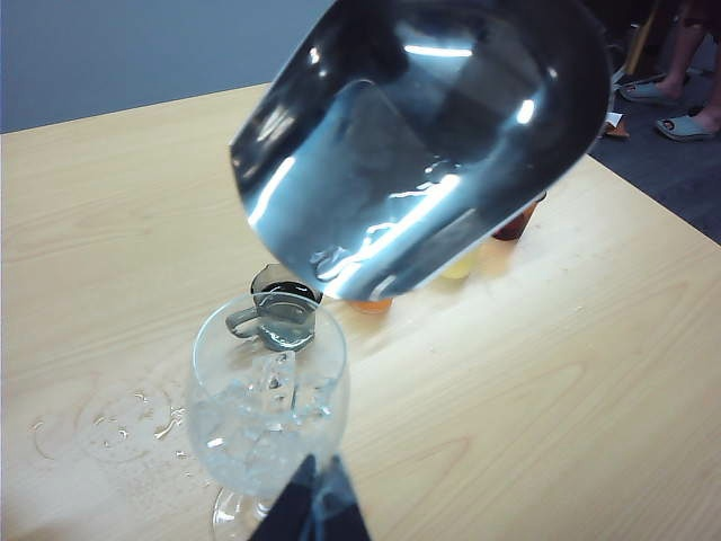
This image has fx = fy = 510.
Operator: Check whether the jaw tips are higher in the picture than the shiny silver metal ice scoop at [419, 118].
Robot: no
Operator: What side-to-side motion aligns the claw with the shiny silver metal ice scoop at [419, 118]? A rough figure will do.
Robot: 3 cm right
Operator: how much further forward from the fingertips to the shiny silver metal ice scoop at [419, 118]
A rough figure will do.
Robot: about 16 cm
